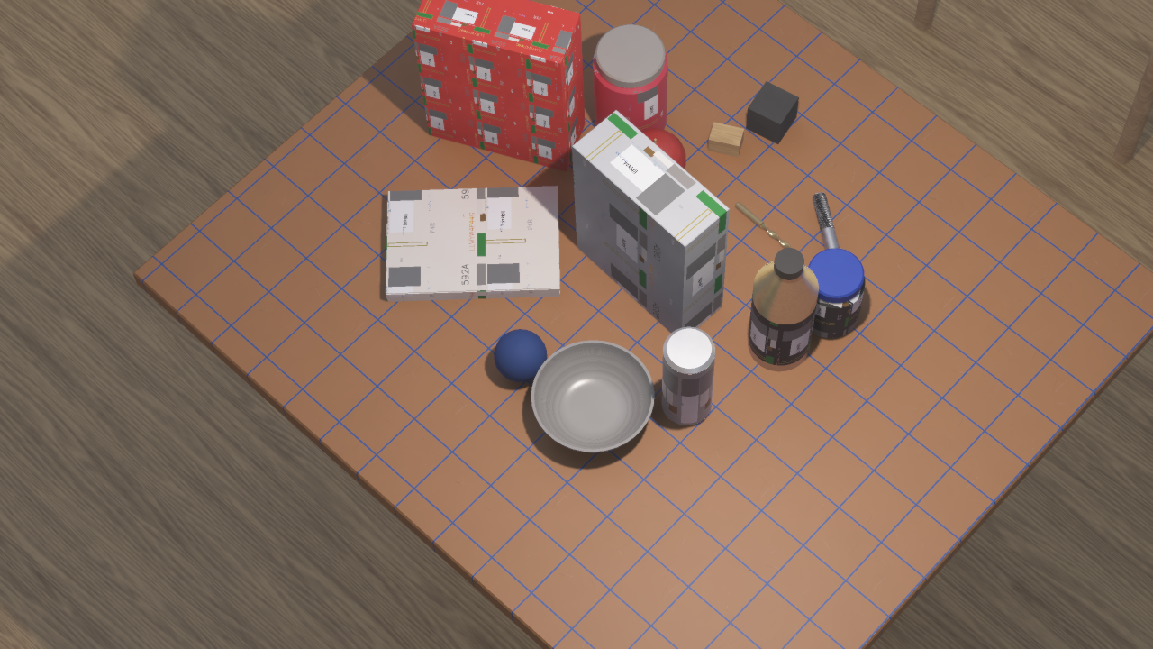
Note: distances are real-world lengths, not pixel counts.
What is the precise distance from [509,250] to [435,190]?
11.3 centimetres

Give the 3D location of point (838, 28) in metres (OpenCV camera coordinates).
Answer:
(0.414, -0.468, 3.423)

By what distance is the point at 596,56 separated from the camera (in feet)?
7.686

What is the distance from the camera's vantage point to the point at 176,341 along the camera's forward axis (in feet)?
10.498

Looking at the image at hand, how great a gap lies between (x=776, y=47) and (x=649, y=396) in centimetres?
48.5

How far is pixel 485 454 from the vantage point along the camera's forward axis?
2.282 meters

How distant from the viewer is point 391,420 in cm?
230.3

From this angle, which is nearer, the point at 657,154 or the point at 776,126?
the point at 657,154

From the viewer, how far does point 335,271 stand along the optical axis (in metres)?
2.386

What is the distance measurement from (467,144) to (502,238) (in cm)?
13.9

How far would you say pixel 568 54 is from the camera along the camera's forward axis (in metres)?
2.271

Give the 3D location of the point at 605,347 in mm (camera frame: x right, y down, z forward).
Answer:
(31, 24, 2298)

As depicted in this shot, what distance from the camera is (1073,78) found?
336.9cm

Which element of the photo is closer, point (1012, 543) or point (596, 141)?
point (596, 141)

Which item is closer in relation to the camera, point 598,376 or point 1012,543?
point 598,376

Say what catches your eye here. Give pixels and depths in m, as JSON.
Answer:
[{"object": "book", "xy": [472, 243], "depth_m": 2.378}, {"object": "can", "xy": [687, 375], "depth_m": 2.178}]

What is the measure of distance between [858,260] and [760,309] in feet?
0.424

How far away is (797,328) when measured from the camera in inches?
87.87
